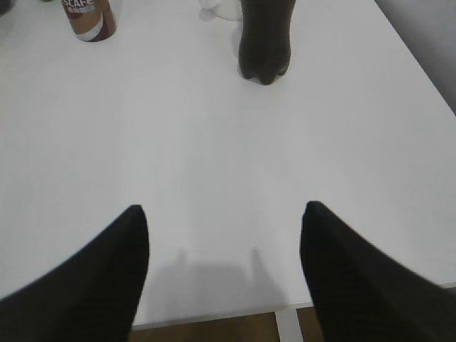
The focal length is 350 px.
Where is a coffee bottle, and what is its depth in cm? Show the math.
Location: (90, 17)
Endpoints: (70, 21), (114, 21)
Size in the image = 114 - 70 = 44 px
Physical size ~ 5.4 cm
Depth = focal length * physical size / size in the image = 350 * 5.4 / 44 = 43.0 cm
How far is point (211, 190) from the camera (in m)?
0.32
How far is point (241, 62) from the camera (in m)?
0.39
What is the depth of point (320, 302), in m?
0.10
